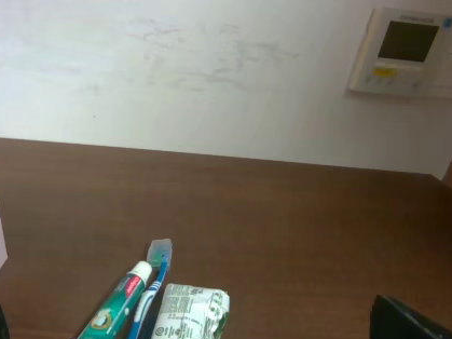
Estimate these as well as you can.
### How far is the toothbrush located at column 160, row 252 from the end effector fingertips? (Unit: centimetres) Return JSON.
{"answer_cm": 26.9}

